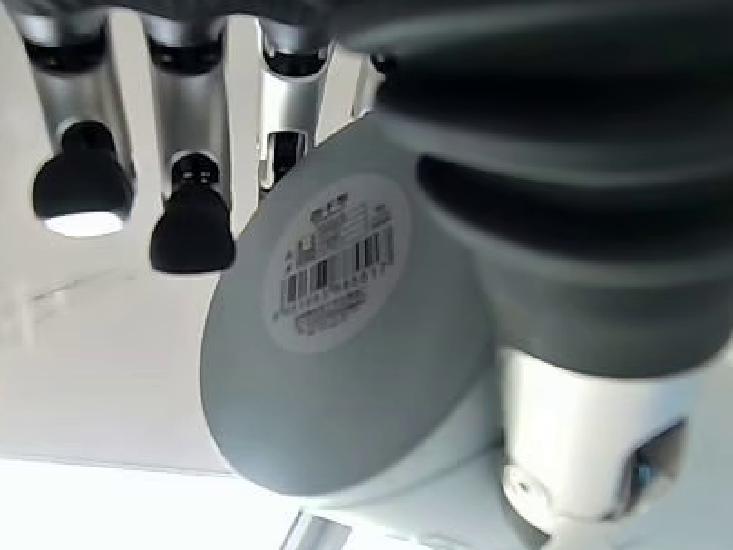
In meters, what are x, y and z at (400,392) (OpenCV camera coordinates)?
(0.005, 0.018, 0.087)

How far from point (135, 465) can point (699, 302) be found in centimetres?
105.0

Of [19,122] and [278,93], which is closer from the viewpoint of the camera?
[278,93]

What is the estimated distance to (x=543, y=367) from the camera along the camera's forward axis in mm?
76

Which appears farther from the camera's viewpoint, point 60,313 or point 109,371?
point 109,371

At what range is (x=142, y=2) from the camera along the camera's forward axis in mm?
85

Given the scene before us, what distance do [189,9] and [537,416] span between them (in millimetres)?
80

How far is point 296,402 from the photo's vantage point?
0.102 meters

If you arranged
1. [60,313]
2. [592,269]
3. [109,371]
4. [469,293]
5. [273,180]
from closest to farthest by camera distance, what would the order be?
[592,269] < [469,293] < [273,180] < [60,313] < [109,371]

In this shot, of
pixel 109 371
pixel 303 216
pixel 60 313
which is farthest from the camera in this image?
pixel 109 371

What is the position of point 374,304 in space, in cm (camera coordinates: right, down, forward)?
(0.1, 0.5, 9.7)

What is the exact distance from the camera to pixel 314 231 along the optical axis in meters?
0.116

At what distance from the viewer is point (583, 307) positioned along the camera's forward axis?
6.8 centimetres

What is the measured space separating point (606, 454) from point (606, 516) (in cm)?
1.9

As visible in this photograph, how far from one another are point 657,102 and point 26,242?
0.835m

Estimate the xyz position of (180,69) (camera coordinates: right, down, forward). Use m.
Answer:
(-0.039, -0.042, 0.113)

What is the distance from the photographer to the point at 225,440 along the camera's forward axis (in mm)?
115

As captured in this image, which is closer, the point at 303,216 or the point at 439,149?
the point at 439,149

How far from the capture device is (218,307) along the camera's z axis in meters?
0.133

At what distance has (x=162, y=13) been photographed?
3.50 inches

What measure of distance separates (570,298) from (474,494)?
44 mm

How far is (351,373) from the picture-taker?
0.313ft

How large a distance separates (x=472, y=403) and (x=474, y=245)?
0.080 feet
